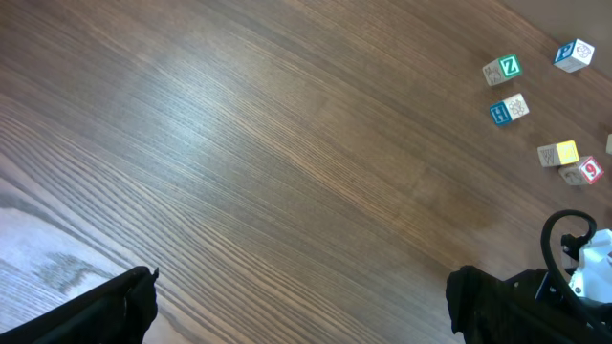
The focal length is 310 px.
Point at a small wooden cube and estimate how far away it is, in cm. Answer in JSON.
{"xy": [580, 173], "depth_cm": 42.7}
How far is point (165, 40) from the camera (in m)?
0.396
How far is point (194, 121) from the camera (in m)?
0.390
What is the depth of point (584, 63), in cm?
44.7
